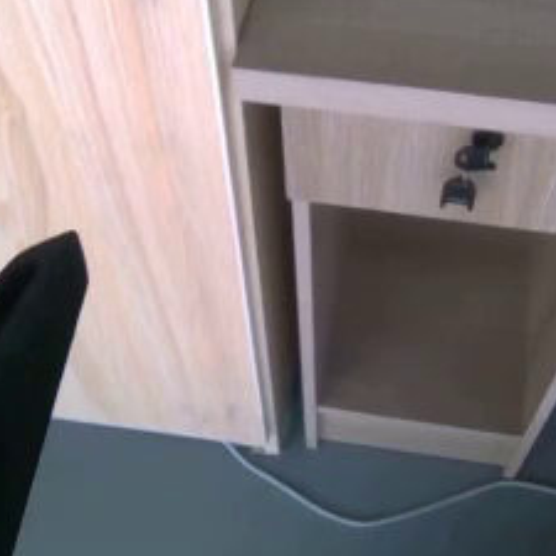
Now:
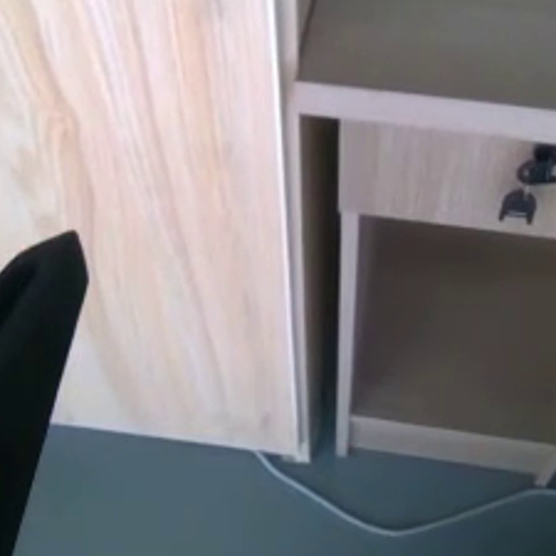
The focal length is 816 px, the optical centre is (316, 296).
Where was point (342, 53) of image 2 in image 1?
[281, 40]
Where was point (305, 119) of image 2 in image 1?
[247, 106]
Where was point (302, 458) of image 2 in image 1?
[272, 450]
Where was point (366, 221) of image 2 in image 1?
[319, 209]
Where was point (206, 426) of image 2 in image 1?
[173, 417]
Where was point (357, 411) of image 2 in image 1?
[324, 403]
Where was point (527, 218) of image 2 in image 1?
[468, 205]
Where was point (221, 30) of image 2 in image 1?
[157, 17]
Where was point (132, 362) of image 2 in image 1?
[95, 352]
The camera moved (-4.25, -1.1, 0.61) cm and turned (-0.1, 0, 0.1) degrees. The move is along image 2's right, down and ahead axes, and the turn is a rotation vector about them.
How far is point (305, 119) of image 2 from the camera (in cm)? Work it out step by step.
Match in image 1: (247, 106)
Lens distortion: small
With the camera's turn undone = (247, 106) rotated by (0.1, 0, -0.1) degrees = (247, 105)
Parallax in x = 247 − 305 = -58 px
Pixels from centre = 247 − 316 = -69 px
Depth = (focal length × move right − pixels from centre × move ahead) ÷ parallax = (816 × (-4.25) − (-69) × 0.61) ÷ (-58) = (-3468 − (-42.09)) ÷ (-58) = -3425.91 ÷ (-58) = 59.1 cm
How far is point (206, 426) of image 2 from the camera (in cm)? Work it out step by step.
Match in image 1: (173, 417)
Lens distortion: small
With the camera's turn undone = (173, 417) rotated by (0.1, 0, -0.1) degrees = (173, 416)
Parallax in x = 173 − 206 = -33 px
Pixels from centre = 173 − 316 = -143 px
Depth = (focal length × move right − pixels from centre × move ahead) ÷ parallax = (816 × (-4.25) − (-143) × 0.61) ÷ (-33) = (-3468 − (-87.23)) ÷ (-33) = -3380.77 ÷ (-33) = 102.4 cm
